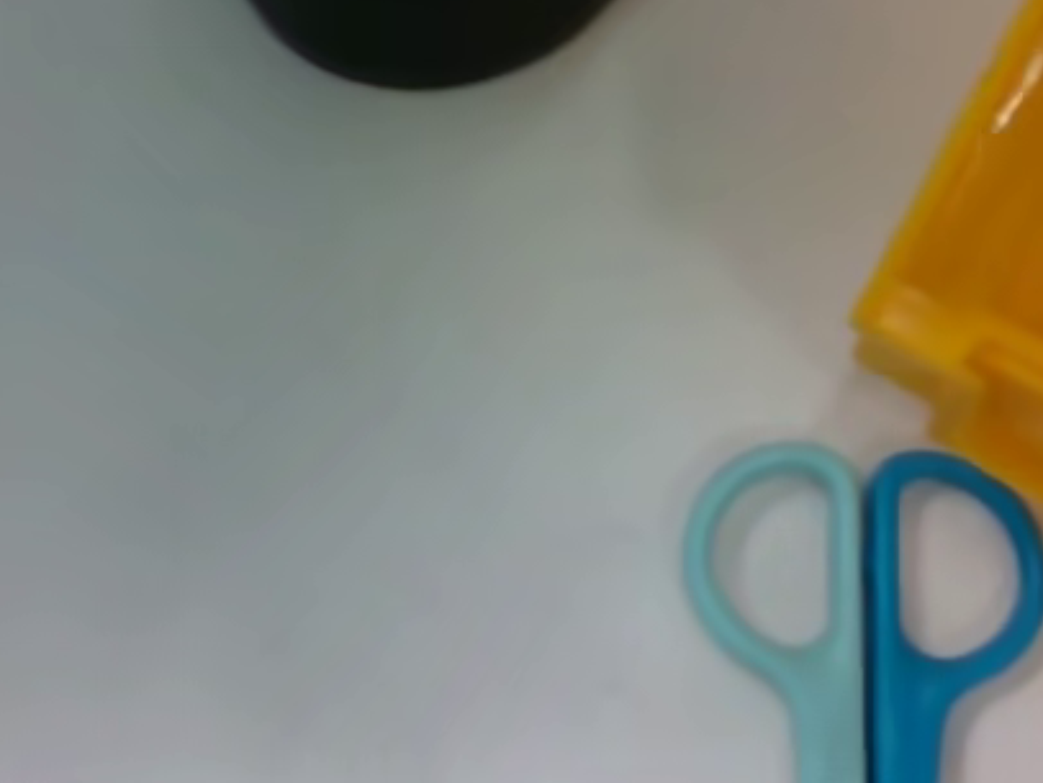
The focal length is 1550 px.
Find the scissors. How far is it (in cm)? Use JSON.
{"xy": [872, 702], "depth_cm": 22.3}
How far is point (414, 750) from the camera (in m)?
0.235
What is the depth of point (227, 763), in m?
0.237
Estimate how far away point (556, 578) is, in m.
0.240
